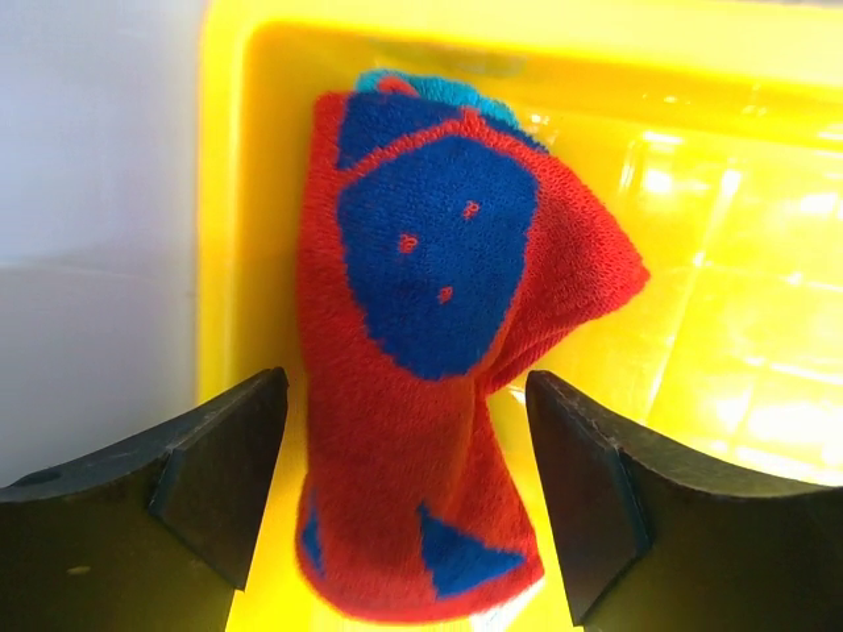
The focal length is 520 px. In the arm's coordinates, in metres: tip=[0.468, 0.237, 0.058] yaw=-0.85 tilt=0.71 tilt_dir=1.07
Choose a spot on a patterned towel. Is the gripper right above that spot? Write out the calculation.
Patterned towel: pixel (434, 329)
Going straight down, the gripper lands at: (405, 379)
Gap right in the image ≈ 0.013 m
Gap up in the image ≈ 0.019 m
Image right, in the arm's axes = (cos(yaw), sin(yaw)) = (cos(-0.85), sin(-0.85)) = (0.660, -0.751)
Image up, in the arm's axes = (-sin(yaw), cos(yaw)) = (0.751, 0.660)
Move = gap right × image right + gap up × image up = 0.013 × (0.660, -0.751) + 0.019 × (0.751, 0.660) = (0.023, 0.003) m
Goal = tip + move = (0.468, 0.237) + (0.023, 0.003) = (0.491, 0.240) m
Length of the move = √(0.023² + 0.003²) = 0.023 m
Lined up (within 0.02 m)? 0.023 ≥ 0.02, so no
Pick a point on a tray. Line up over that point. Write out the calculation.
Tray: pixel (739, 265)
Going straight down, the gripper lands at: (405, 379)
Gap right in the image ≈ 0.092 m
Gap up in the image ≈ 0.031 m
Image right, in the arm's axes = (cos(yaw), sin(yaw)) = (cos(-0.85), sin(-0.85)) = (0.660, -0.751)
Image up, in the arm's axes = (-sin(yaw), cos(yaw)) = (0.751, 0.660)
Move = gap right × image right + gap up × image up = 0.092 × (0.660, -0.751) + 0.031 × (0.751, 0.660) = (0.084, -0.049) m
Goal = tip + move = (0.468, 0.237) + (0.084, -0.049) = (0.552, 0.188) m
Length of the move = √(0.084² + (-0.049)²) = 0.097 m
Already lined up (within 0.02 m)? 0.097 ≥ 0.02, so no
